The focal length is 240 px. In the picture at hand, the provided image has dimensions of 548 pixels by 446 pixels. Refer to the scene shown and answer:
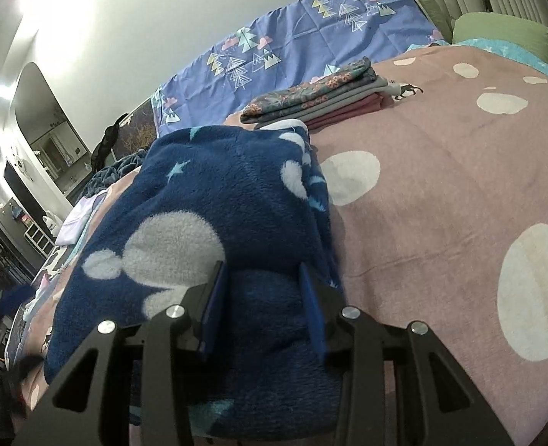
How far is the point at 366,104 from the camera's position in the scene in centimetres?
28.6

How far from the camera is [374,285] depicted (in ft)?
0.402

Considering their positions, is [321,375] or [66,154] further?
[66,154]

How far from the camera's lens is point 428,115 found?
0.204m

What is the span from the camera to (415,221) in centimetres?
13.5

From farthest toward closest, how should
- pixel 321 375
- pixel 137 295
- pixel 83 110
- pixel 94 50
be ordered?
pixel 83 110, pixel 94 50, pixel 137 295, pixel 321 375

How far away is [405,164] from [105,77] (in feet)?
6.039

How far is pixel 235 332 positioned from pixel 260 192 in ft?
0.257

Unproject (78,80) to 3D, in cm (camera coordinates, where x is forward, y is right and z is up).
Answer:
(110.1, -151.9, 108.1)

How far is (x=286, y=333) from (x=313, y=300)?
2.0 cm

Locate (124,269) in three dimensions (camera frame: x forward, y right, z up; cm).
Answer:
(11.4, -8.5, -2.8)

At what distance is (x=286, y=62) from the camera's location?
2.777 feet

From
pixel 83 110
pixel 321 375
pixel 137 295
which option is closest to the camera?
pixel 321 375

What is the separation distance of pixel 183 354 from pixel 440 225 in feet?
0.493

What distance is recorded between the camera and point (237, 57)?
2.920ft

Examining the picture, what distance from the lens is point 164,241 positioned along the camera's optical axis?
0.395ft

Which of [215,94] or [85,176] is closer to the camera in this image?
[215,94]

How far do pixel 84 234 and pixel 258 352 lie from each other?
96.1cm

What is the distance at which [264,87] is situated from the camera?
0.910m

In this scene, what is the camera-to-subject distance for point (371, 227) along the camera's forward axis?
15.1 centimetres

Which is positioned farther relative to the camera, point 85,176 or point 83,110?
point 85,176

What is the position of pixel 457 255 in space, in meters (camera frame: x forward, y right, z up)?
(0.104, 0.104, -0.020)

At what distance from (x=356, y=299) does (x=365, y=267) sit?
21 millimetres
